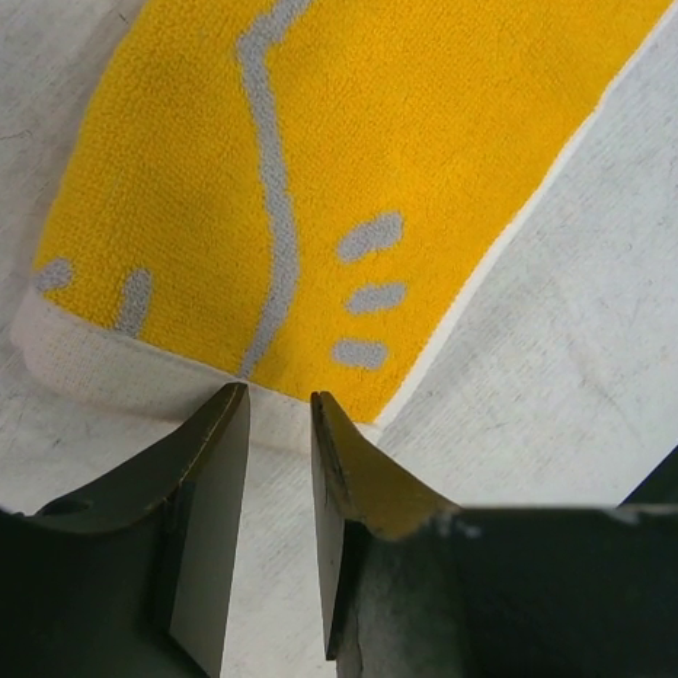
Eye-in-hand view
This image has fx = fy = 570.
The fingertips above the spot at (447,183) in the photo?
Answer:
No
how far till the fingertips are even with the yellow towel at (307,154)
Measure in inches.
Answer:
1.8 inches
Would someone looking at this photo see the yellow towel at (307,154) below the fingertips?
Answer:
No
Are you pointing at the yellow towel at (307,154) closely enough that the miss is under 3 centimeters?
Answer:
No
